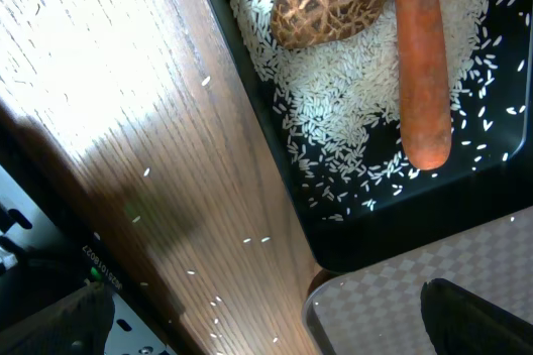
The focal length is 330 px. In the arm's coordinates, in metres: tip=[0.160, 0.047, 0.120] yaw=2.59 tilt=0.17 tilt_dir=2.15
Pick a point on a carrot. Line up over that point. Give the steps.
Carrot: pixel (425, 122)
Where the gripper would land: (235, 130)
Error right in the picture ≈ 0.108 m
Error up in the picture ≈ 0.014 m
Picture right, in the arm's axes = (cos(yaw), sin(yaw)) = (cos(2.59), sin(2.59)) = (-0.852, 0.524)
Picture up, in the arm's axes = (-sin(yaw), cos(yaw)) = (-0.524, -0.852)
Move = error right × picture right + error up × picture up = 0.108 × (-0.852, 0.524) + 0.014 × (-0.524, -0.852) = (-0.099, 0.045) m
Target = tip + move = (0.160, 0.047) + (-0.099, 0.045) = (0.061, 0.092) m
Length of the move = √((-0.099)² + 0.045²) = 0.109 m
Lined up before moving (within 0.02 m)? 0.109 ≥ 0.02, so no
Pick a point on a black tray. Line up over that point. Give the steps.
Black tray: pixel (443, 205)
Where the gripper would land: (235, 130)
Error right in the picture ≈ 0.152 m
Error up in the picture ≈ -0.059 m
Picture right, in the arm's axes = (cos(yaw), sin(yaw)) = (cos(2.59), sin(2.59)) = (-0.852, 0.524)
Picture up, in the arm's axes = (-sin(yaw), cos(yaw)) = (-0.524, -0.852)
Move = error right × picture right + error up × picture up = 0.152 × (-0.852, 0.524) + (-0.059) × (-0.524, -0.852) = (-0.099, 0.130) m
Target = tip + move = (0.160, 0.047) + (-0.099, 0.130) = (0.061, 0.177) m
Length of the move = √((-0.099)² + 0.130²) = 0.163 m
Lined up before moving (within 0.02 m)? 0.163 ≥ 0.02, so no
